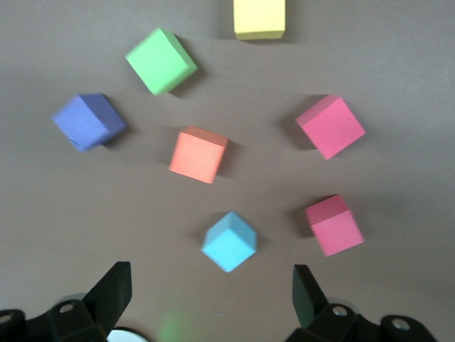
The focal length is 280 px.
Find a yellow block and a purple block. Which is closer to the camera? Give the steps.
Yellow block: pixel (259, 19), depth ≈ 32.6 cm
Purple block: pixel (89, 120), depth ≈ 39.0 cm
Depths: 32.6 < 39.0
Closer: yellow block
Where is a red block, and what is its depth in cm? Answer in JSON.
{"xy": [200, 147], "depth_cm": 38.7}
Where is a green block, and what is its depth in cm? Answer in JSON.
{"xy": [160, 60], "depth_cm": 35.2}
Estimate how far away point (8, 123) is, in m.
0.466
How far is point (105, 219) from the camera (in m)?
0.510
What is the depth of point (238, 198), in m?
0.471
